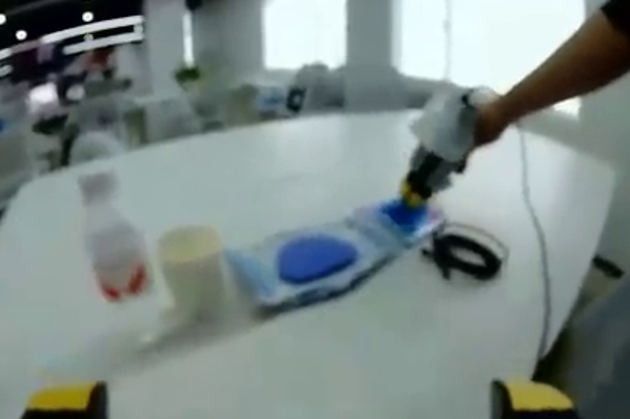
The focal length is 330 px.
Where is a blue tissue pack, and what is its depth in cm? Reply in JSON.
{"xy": [373, 233], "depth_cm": 45.4}
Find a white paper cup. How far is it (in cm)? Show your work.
Position in the image: (191, 252)
Edges: (187, 226), (197, 321)
Apparent size = √((197 − 187)² + (321 − 226)²) = 96 px
Actual size ≈ 9.8 cm
Distance from the camera = focal length × actual size ÷ apparent size = 330 × 9.8 ÷ 96 = 33.7 cm
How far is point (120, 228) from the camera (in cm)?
24.9
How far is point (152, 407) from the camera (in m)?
0.239
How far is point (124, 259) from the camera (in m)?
0.253
